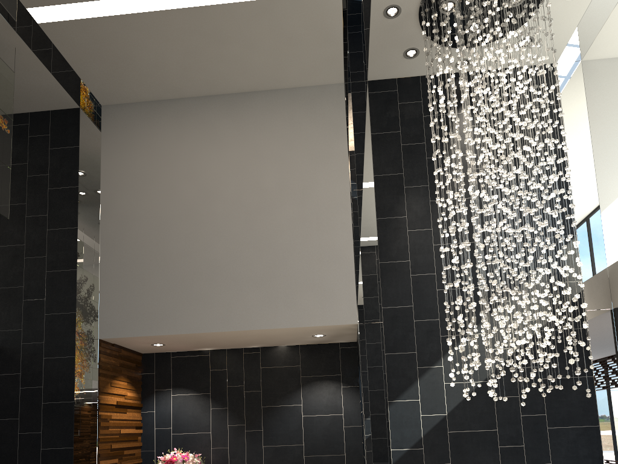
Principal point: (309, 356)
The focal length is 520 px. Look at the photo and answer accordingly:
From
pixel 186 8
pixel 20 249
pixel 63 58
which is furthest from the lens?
pixel 20 249

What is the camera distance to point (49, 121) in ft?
22.7

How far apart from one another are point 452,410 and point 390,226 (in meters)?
2.33

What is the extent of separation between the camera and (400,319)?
6.18 m

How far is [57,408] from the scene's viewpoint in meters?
6.39

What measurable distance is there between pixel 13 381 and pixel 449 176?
5.64 metres

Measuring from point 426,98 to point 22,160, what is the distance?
5.33m

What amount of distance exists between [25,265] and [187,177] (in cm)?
238

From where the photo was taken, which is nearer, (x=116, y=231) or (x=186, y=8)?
(x=186, y=8)

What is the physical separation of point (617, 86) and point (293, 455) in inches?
246

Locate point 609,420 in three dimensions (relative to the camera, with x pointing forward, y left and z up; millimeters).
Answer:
(5839, -3375, -707)

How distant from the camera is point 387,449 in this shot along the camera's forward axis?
5.99 metres

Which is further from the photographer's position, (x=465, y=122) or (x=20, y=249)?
(x=20, y=249)

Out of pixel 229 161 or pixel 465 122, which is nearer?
pixel 465 122

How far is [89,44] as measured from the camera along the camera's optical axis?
5818 millimetres

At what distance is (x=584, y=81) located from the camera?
639cm

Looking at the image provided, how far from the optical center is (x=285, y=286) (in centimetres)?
635

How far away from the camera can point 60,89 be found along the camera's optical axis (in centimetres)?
654

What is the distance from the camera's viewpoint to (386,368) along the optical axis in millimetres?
6122

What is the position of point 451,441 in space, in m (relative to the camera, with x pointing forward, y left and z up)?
(5.95, -1.62, -0.96)

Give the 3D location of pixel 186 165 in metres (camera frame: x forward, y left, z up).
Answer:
(6.68, 1.57, 2.46)

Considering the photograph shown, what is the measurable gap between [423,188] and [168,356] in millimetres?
4257

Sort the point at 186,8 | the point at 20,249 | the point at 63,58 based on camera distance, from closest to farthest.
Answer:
the point at 186,8 → the point at 63,58 → the point at 20,249
